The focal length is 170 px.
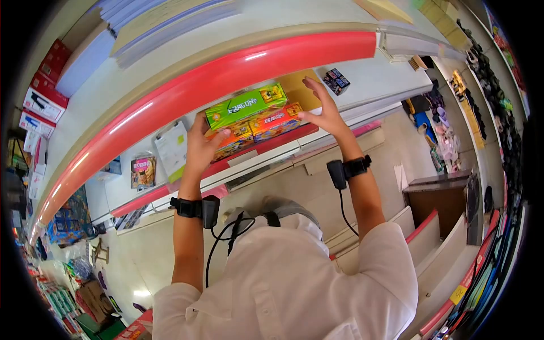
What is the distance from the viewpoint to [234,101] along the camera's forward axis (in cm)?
29.0

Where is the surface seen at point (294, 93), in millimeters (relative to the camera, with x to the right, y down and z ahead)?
(80, -219, 533)

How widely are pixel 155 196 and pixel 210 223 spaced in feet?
0.949

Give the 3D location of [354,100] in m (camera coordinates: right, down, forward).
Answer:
(0.417, -0.301, 0.756)

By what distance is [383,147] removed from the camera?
4.594ft

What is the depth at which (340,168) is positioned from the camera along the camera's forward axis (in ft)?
1.213

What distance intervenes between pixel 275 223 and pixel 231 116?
293mm

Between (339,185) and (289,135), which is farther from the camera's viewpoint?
(289,135)

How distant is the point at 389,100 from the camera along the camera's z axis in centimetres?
61.6

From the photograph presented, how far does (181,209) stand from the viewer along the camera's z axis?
30.8cm

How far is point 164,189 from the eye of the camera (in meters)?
0.473

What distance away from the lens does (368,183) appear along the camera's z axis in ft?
1.094

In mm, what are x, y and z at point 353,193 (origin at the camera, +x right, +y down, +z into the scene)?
(194, 74, 369)

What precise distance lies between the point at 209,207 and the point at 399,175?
1911mm

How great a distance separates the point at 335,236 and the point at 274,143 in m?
1.103

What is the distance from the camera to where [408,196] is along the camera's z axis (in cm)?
136.6

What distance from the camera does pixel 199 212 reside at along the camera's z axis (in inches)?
13.10

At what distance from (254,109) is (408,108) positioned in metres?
2.290

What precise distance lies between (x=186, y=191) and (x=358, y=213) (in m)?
0.372
